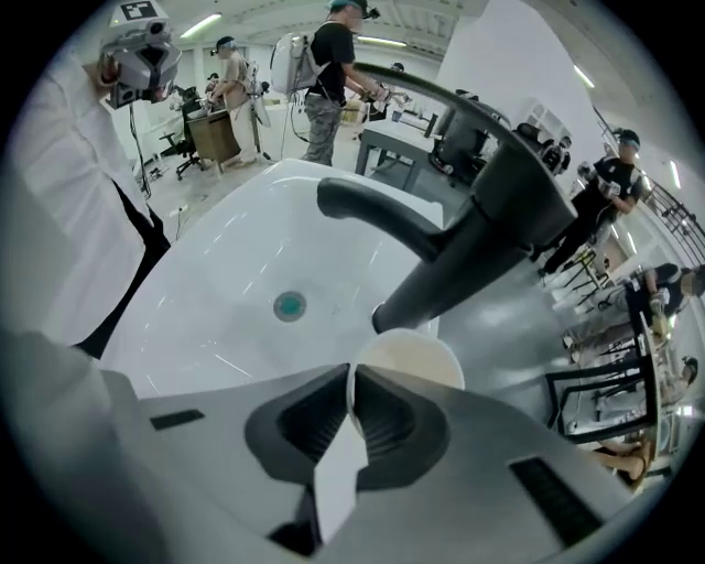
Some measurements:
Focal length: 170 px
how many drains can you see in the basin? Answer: One
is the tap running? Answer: No, it's off
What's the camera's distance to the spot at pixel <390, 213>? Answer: 9.5cm
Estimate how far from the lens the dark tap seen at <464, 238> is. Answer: 7.9cm
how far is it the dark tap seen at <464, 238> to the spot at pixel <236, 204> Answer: 37.0cm
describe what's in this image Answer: A fisheye view over a gripper holding the rim of a pale cup-like object by a white sink with a black faucet, with several people working at tables in a bright workshop behind.
